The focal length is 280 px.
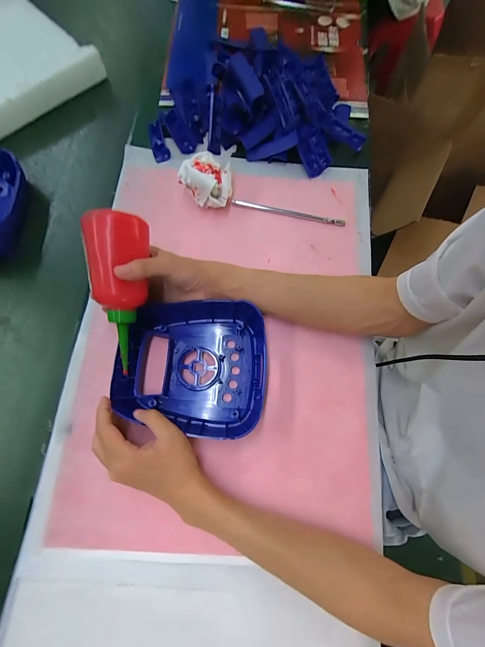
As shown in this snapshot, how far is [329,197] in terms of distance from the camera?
1.541 ft

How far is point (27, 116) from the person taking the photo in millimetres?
500

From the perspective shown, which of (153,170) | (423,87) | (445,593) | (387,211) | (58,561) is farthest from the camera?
(387,211)

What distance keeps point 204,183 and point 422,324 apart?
0.343 meters

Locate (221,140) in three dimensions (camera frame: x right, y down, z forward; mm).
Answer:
(-33, -293, 492)

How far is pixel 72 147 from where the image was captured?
0.505 meters

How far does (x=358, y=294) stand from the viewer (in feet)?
1.136

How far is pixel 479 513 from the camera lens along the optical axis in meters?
0.252

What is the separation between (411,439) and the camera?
0.383 m

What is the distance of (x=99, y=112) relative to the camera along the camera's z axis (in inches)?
22.73

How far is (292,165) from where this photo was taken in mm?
493

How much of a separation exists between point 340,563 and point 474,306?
284mm

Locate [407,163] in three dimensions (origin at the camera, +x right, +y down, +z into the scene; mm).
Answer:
(606, -571, 1070)

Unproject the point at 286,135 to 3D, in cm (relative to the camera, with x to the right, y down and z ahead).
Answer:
(7.3, -29.4, 48.0)

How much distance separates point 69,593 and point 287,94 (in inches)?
29.18

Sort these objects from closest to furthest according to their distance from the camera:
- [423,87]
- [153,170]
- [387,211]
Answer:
[153,170] → [423,87] → [387,211]

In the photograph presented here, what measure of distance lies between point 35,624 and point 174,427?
24.5 centimetres

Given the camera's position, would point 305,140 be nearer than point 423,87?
Yes

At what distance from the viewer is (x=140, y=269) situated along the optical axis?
30.1 cm

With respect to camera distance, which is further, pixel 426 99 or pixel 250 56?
pixel 426 99

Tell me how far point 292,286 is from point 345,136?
31.5 centimetres

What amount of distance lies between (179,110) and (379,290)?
42.3 cm

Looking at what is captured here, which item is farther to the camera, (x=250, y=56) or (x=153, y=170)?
(x=250, y=56)
